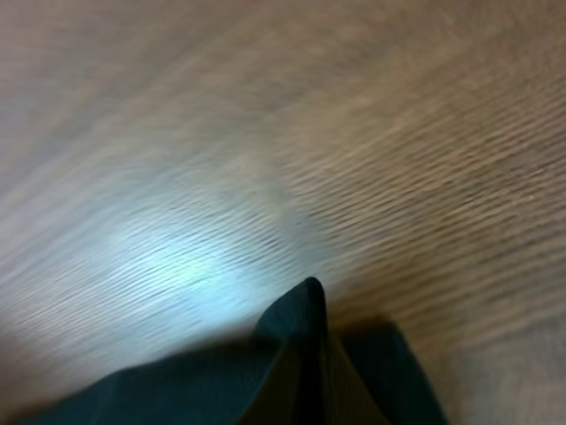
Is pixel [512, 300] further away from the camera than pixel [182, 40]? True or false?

False

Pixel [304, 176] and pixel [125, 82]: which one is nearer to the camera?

Pixel [304, 176]

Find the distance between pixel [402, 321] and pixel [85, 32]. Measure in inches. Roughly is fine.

Approximately 8 inches

